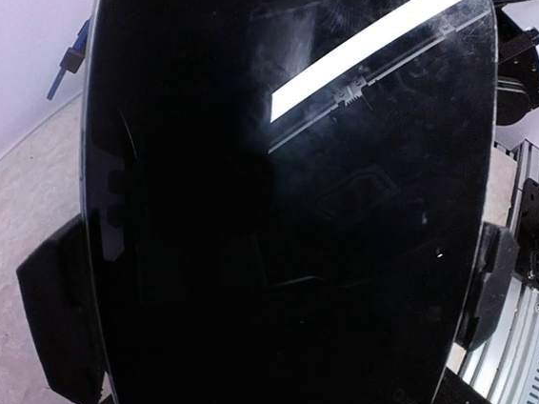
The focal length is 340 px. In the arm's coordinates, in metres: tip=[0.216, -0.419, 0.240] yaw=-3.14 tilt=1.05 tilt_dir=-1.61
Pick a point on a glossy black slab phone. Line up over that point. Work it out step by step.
Glossy black slab phone: pixel (285, 211)
Going straight down, the gripper lands at: (289, 376)
Error right in the image ~ -0.005 m
Error up in the image ~ 0.017 m
Image right, in the arm's axes = (cos(yaw), sin(yaw)) = (cos(-3.14), sin(-3.14)) = (-1.000, -0.002)
Image up, in the arm's axes = (-sin(yaw), cos(yaw)) = (0.002, -1.000)
Move = error right * image right + error up * image up = -0.005 * (-1.000, -0.002) + 0.017 * (0.002, -1.000) = (0.005, -0.017) m
Goal = tip + move = (0.216, -0.419) + (0.005, -0.017) = (0.221, -0.436) m
Length of the move = sqrt(0.005**2 + (-0.017)**2) = 0.018 m
Lined up to begin with (within 0.02 m)? 0.018 < 0.02, so yes
